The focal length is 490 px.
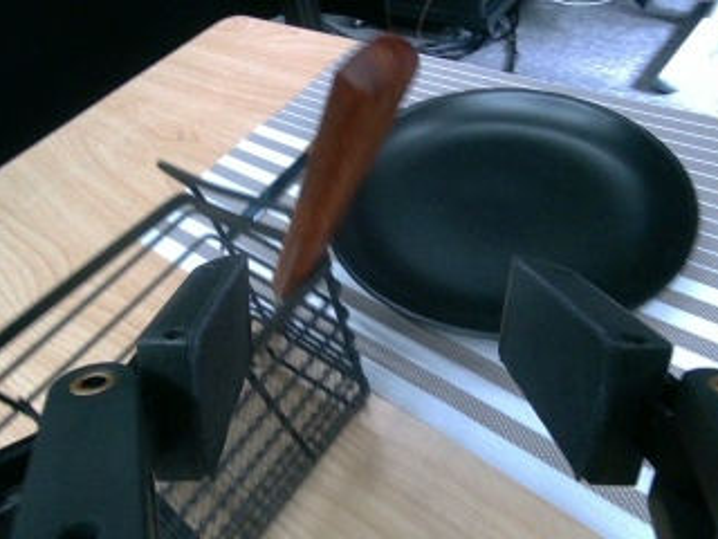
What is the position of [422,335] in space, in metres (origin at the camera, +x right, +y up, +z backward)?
(0.035, -0.037, -0.278)

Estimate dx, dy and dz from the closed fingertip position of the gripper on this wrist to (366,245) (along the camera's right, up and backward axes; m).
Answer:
(0.003, 0.021, -0.190)

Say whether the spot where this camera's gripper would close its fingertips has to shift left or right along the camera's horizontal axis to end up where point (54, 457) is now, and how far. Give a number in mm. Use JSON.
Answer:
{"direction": "left", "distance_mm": 37}

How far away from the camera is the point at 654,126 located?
35.9 cm

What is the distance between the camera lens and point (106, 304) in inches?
12.62

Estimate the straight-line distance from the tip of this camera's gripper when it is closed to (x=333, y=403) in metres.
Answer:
0.144

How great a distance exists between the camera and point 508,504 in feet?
0.723

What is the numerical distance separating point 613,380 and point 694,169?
12.75 inches

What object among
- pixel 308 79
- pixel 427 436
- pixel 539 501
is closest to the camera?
pixel 539 501

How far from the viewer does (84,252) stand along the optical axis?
35.5 centimetres

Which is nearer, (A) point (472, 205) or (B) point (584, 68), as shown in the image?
(A) point (472, 205)

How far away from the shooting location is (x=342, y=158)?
0.101 m

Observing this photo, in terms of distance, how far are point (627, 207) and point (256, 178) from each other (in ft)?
0.841

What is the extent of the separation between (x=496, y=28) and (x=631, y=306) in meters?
1.580

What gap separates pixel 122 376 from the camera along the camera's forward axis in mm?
67

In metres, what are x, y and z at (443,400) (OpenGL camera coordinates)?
(0.043, -0.067, -0.253)

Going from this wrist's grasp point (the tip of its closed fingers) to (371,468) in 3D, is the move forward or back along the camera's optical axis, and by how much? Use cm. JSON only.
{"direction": "forward", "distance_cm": 12.4}

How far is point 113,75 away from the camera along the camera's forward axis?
2.779ft

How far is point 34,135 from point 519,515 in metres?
0.878

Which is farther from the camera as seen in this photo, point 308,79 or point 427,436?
point 308,79

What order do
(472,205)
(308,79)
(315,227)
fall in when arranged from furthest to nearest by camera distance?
1. (308,79)
2. (472,205)
3. (315,227)

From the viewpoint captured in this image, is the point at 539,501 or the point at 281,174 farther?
the point at 281,174

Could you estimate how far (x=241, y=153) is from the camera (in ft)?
1.327

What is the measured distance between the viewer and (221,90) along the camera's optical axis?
47.2cm

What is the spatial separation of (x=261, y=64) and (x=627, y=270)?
1.287ft

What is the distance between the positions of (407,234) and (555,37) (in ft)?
4.868

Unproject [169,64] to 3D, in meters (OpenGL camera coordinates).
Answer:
(-0.209, 0.226, -0.522)
